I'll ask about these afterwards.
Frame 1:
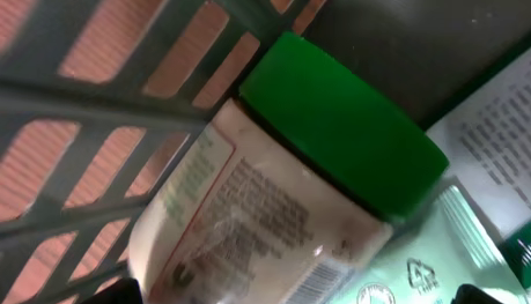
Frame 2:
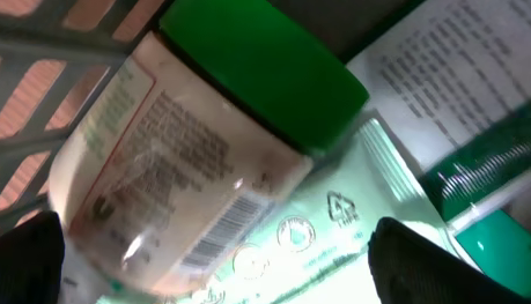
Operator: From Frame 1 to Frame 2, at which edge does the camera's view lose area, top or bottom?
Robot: top
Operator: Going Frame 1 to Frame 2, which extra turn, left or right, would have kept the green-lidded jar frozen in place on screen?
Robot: left
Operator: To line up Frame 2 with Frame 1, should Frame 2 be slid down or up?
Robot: down
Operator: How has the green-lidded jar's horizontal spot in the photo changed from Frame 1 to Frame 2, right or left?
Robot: left
